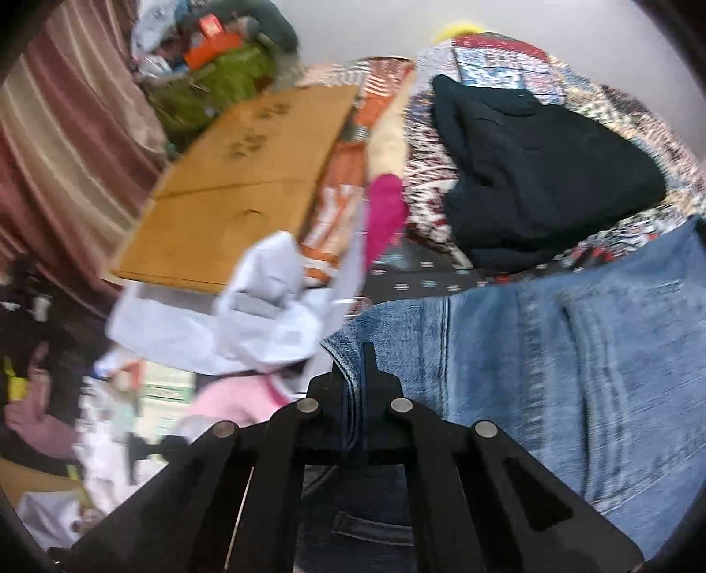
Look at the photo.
Q1. What's the distance from my viewpoint to the brown cardboard box located at (238,194)?
(A) 606mm
(B) 328mm
A1. B

Q2. Hey, which is nearer the camera, the surface at (222,245) or the surface at (384,324)?
(A) the surface at (222,245)
(B) the surface at (384,324)
A2. B

Q3. The surface at (274,202) — depth?
(A) 308mm
(B) 161mm
A3. A

Q4. Range to the surface at (137,356)?
(A) 343mm
(B) 181mm
A4. A

Q5. quick check: the surface at (170,156) or the surface at (343,358) closer to cam?
(A) the surface at (170,156)
(B) the surface at (343,358)
A5. B

Q6. Please give distance of the brown cardboard box located at (238,194) from the surface at (137,356).
(A) 529mm
(B) 328mm
A6. B

